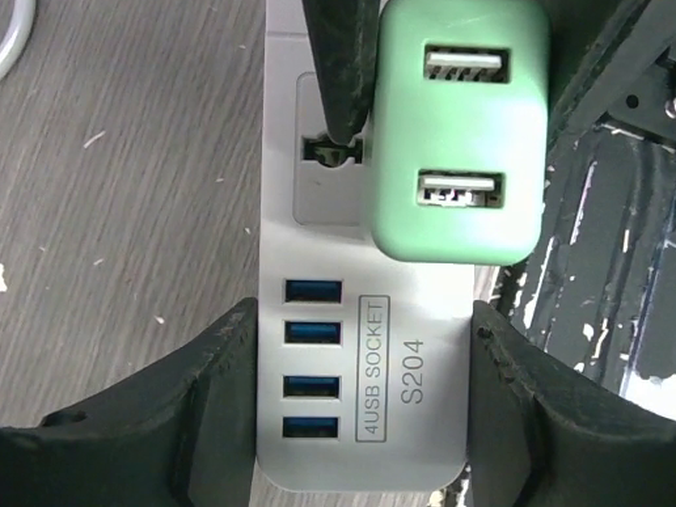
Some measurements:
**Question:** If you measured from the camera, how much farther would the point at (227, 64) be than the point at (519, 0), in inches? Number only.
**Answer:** 6.1

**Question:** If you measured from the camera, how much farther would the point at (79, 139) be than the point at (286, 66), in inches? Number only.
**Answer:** 4.1

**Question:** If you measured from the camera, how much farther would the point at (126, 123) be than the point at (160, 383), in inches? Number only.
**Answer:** 5.5

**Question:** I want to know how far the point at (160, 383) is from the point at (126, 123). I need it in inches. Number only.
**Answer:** 6.6

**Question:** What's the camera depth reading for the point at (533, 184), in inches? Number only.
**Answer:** 3.1

